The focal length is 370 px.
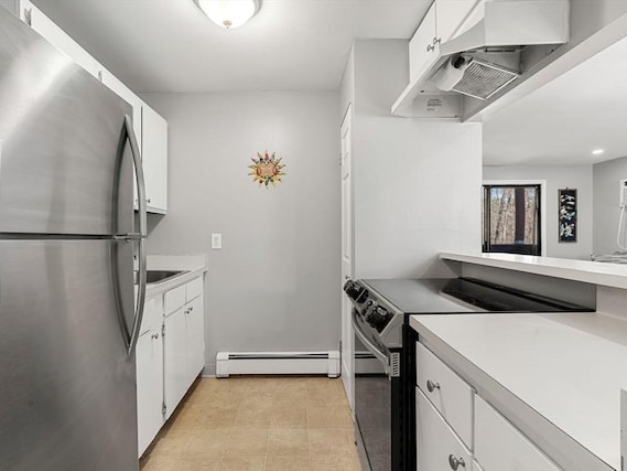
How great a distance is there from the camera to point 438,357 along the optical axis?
3.54 feet

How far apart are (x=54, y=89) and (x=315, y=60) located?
76.9 inches

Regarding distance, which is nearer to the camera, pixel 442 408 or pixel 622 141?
pixel 442 408

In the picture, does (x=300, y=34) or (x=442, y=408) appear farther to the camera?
(x=300, y=34)

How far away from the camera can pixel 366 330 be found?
1.61 m

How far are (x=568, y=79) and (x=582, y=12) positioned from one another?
616 mm

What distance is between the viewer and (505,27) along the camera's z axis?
1304 millimetres

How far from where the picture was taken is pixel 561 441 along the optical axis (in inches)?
21.9

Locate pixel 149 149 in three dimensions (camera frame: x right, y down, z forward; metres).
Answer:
(-1.18, -0.62, 2.67)

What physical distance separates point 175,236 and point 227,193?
56 cm

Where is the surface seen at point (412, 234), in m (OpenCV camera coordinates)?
(0.61, -0.01, 2.28)

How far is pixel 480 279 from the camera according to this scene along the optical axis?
2.05 m

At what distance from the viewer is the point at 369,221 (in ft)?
7.45

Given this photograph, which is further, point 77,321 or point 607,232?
point 607,232

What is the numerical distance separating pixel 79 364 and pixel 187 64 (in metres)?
2.21

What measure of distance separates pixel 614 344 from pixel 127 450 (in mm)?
1515

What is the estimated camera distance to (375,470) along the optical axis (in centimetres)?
153

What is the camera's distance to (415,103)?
2188 mm

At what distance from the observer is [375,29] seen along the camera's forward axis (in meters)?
2.17

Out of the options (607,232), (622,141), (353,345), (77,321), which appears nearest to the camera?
(77,321)

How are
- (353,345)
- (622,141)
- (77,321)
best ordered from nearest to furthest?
(77,321) → (353,345) → (622,141)

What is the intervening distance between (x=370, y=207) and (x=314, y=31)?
3.55 feet

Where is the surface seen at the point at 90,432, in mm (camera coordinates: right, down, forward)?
(-630, 558, 1046)
